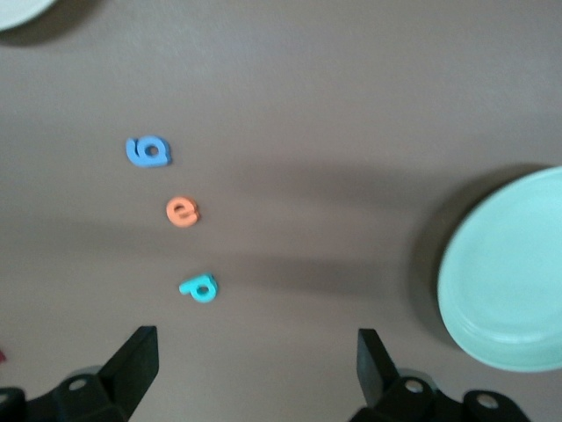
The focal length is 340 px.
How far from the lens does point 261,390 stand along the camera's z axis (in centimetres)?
36.4

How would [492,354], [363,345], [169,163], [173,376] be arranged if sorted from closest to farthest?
1. [363,345]
2. [169,163]
3. [492,354]
4. [173,376]

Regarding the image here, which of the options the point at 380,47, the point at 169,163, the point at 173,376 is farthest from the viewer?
the point at 173,376

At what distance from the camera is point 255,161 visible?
0.954 feet

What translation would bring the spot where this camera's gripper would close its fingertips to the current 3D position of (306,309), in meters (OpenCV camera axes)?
(0.033, 0.036, 0.170)

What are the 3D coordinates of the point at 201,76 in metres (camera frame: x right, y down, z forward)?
(-0.065, -0.108, 0.271)

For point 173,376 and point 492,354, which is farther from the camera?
point 173,376

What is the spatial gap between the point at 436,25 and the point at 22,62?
12.87 inches

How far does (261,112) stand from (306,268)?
147 millimetres

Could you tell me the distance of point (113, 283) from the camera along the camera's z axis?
1.069 ft

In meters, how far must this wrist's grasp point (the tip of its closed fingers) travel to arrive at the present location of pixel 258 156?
0.166

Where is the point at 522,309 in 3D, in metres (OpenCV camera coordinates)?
(0.232, 0.094, 0.326)

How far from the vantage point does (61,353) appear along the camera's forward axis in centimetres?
35.0

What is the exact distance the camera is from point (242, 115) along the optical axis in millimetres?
280

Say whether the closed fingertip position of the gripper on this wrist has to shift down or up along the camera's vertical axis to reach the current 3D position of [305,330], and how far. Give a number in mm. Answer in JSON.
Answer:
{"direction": "down", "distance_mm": 58}

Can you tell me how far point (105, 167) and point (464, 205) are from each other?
1.040 feet

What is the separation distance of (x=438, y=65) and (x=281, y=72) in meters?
0.125

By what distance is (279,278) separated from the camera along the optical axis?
324 millimetres

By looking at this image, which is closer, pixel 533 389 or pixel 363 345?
pixel 363 345

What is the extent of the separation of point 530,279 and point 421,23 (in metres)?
0.251

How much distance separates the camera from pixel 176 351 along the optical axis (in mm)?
349

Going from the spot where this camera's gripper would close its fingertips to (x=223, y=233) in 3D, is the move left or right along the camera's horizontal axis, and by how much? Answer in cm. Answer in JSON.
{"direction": "left", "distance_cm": 4.4}

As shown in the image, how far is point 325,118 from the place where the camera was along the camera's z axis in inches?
11.03

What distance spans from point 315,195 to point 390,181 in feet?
0.216

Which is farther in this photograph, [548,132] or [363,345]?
[548,132]

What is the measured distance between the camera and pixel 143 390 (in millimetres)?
134

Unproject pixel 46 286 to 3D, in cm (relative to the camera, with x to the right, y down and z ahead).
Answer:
(-23.0, 7.2, 32.7)
